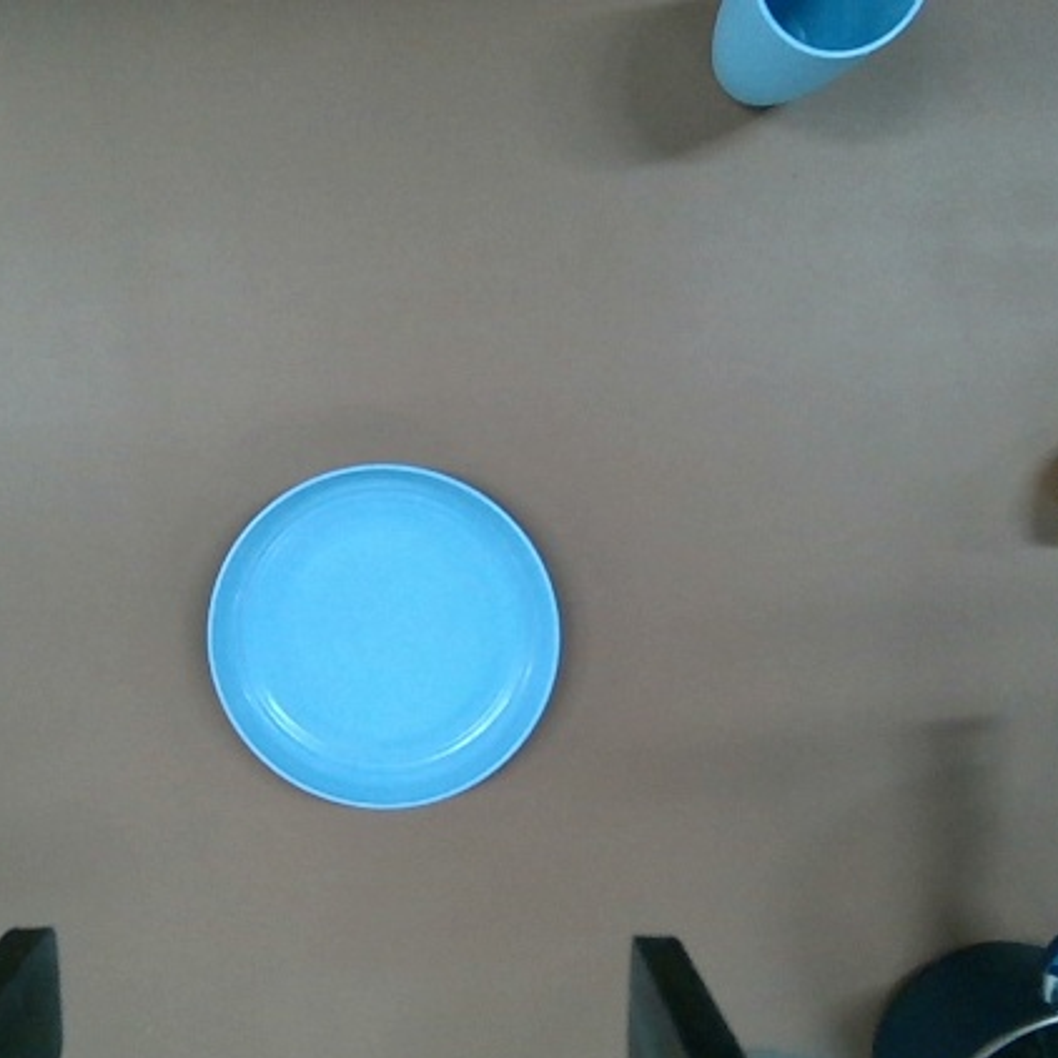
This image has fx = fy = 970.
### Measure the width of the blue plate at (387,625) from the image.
196 mm.

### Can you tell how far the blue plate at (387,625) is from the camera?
558 mm.

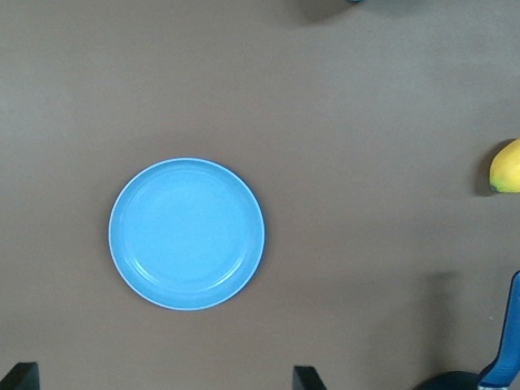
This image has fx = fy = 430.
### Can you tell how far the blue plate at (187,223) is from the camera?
558 mm.

